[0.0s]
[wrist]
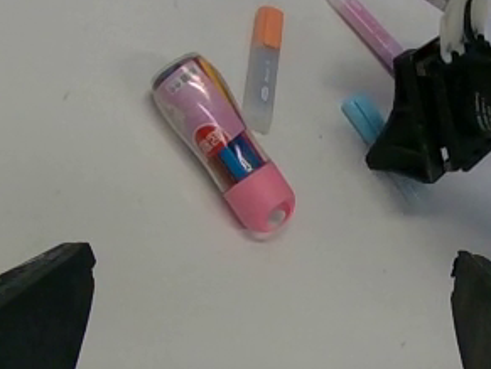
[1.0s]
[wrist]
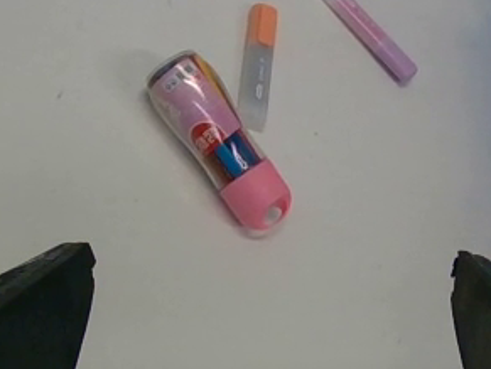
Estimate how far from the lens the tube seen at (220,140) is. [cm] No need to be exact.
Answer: 45
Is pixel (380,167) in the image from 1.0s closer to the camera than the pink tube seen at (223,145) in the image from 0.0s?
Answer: No.
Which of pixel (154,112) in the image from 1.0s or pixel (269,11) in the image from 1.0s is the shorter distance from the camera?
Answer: pixel (154,112) in the image from 1.0s
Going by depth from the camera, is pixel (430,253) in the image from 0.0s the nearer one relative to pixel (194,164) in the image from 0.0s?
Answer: No.
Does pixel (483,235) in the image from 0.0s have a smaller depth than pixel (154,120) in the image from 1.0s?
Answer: No.
